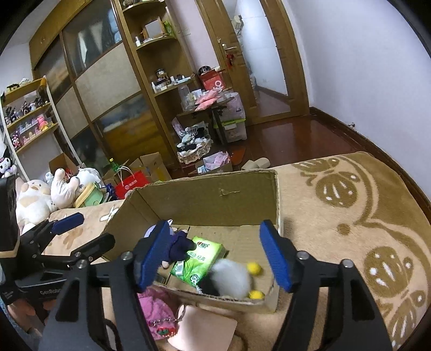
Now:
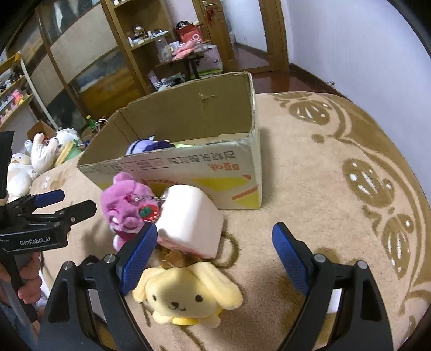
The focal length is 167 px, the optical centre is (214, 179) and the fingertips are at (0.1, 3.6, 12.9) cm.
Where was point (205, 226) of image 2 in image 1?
[220, 329]
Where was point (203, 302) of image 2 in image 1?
out of view
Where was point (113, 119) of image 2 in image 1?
[129, 199]
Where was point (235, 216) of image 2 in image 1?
[249, 317]
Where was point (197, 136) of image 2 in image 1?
[218, 224]
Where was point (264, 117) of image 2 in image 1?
[289, 201]
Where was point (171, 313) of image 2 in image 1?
out of view
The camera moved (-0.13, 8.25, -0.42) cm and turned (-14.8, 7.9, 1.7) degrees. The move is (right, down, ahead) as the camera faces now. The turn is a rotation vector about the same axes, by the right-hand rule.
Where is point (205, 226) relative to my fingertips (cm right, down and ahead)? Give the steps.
Same point in image 1: (220, 329)
Lens distortion: too large to triangulate
Depth by eye ≈ 15.1 cm
Right of the camera ≈ -0.9 cm
Down from the camera ≈ 4.4 cm
From the fingertips = (right, down, depth) - fingertips = (-0.9, 4.4, 15.1) - (0.1, 3.6, 12.9) = (-1.0, 0.8, 2.2) cm
Between the fingers? no
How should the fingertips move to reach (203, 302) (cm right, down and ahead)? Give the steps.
Same point in image 1: out of view, so can't triangulate
Depth by eye ≈ 11.3 cm
Right of the camera ≈ -1.0 cm
Down from the camera ≈ 10.5 cm
From the fingertips = (right, down, depth) - fingertips = (-1.0, 10.5, 11.3) - (0.1, 3.6, 12.9) = (-1.1, 6.9, -1.6) cm
Between the fingers? no
